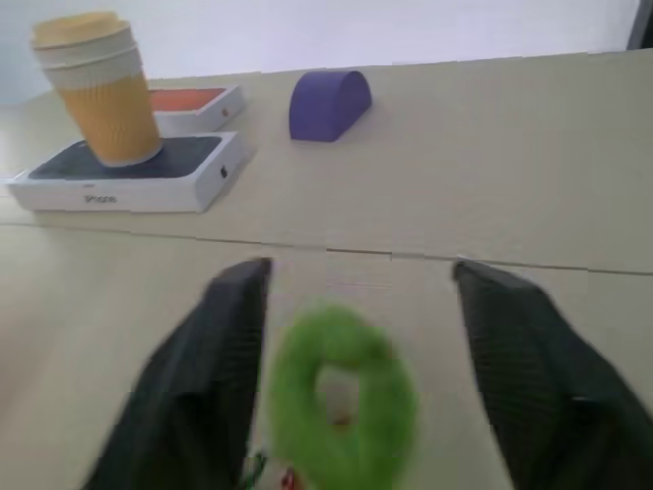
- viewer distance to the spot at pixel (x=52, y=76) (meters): 0.30
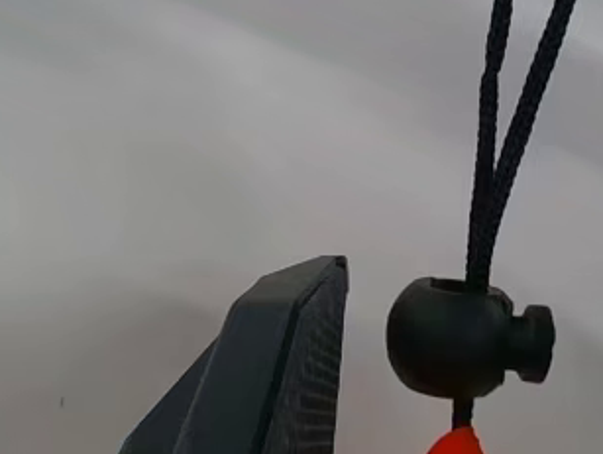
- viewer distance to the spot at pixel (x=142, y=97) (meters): 0.18
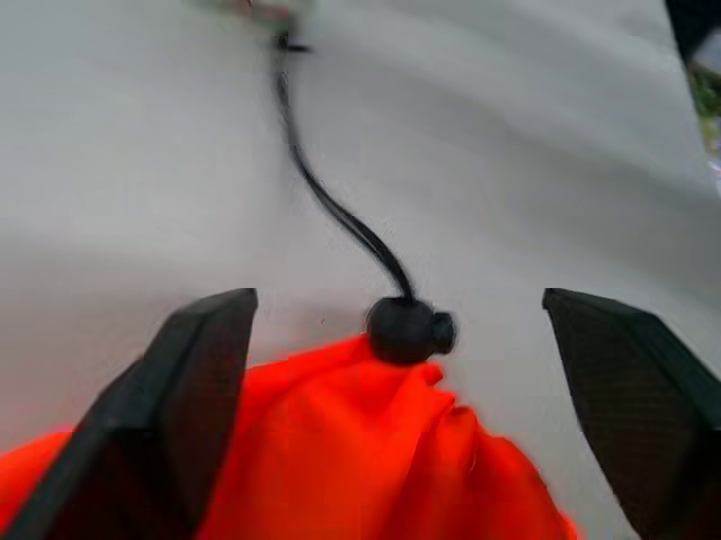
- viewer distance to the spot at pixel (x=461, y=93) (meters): 0.22
